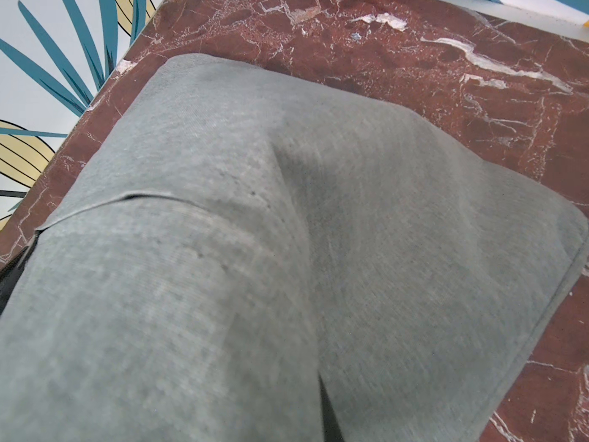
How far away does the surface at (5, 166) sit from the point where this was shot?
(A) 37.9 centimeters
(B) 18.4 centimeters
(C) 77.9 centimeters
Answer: (A) 37.9 centimeters
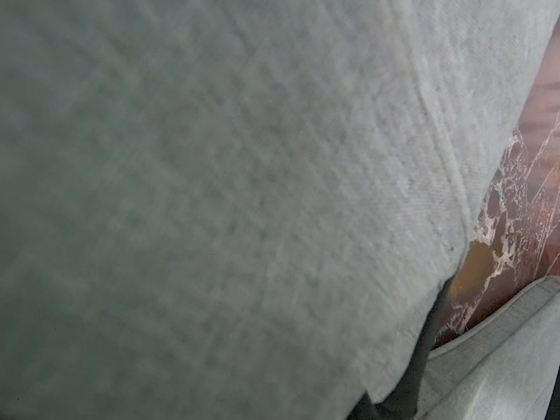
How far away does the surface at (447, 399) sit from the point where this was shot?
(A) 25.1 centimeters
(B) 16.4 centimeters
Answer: (B) 16.4 centimeters
